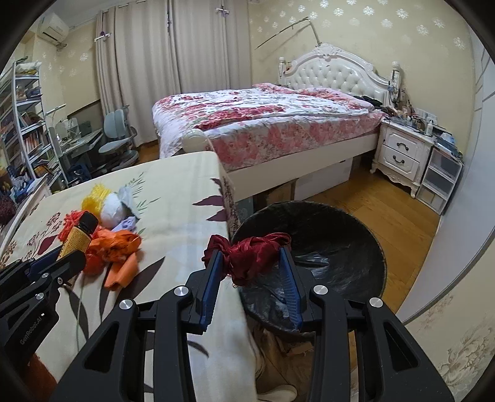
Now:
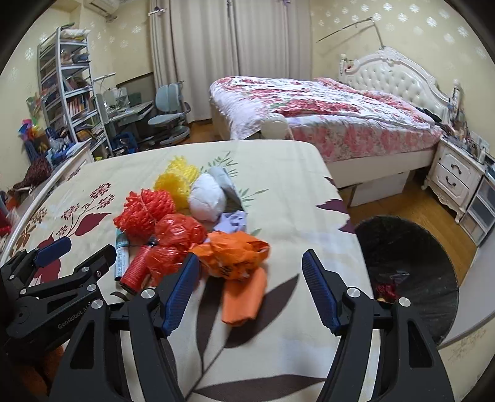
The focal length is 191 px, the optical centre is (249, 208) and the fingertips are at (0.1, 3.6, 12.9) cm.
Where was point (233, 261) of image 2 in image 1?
[108, 246]
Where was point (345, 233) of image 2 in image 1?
[212, 222]
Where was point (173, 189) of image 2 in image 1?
[92, 208]
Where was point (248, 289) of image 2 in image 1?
[123, 266]
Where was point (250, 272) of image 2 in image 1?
[126, 256]
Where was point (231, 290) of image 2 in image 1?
[114, 268]
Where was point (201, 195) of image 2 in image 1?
[106, 209]
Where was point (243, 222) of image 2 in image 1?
[130, 224]
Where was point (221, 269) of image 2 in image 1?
[104, 253]
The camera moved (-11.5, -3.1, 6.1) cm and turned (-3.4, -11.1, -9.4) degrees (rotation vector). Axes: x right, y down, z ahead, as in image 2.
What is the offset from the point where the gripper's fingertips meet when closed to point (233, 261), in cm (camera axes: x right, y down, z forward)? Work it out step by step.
Same point in image 1: (108, 246)
Lens distortion: too large to triangulate
Depth ≈ 13.7 cm
Right of the camera ≈ -1.2 cm
Down from the camera ≈ 4.0 cm
From the fingertips = (right, down, depth) − fingertips = (-1.2, 4.0, 13.7) − (0.1, 3.6, 12.9) = (-1.3, 0.4, 0.8) cm
Between the fingers? maybe
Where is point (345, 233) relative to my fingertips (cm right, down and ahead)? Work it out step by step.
Same point in image 1: (212, 222)
Lens distortion: too large to triangulate
Depth ≈ 20.5 cm
Right of the camera ≈ 11.3 cm
Down from the camera ≈ 3.0 cm
From the fingertips = (right, down, depth) − fingertips = (11.3, 3.0, 20.5) − (0.1, 3.6, 12.9) = (11.2, -0.6, 7.6) cm
Between the fingers? no
